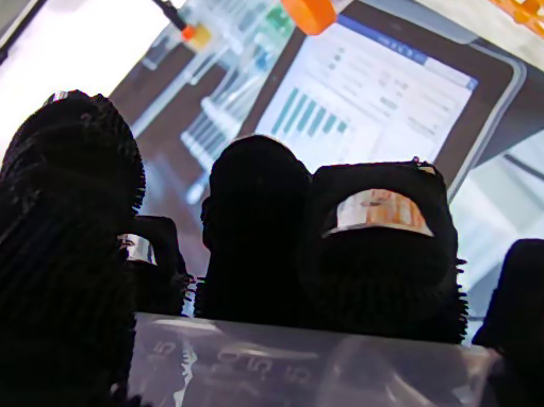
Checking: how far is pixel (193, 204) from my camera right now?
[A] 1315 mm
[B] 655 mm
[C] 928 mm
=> [C]
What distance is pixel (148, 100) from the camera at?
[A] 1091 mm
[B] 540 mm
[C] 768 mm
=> [A]
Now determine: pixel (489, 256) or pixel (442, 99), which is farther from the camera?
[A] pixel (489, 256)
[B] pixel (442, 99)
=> [B]
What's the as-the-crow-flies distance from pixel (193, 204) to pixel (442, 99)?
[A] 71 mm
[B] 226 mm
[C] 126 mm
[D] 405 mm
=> [D]
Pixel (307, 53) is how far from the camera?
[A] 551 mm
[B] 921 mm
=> [B]
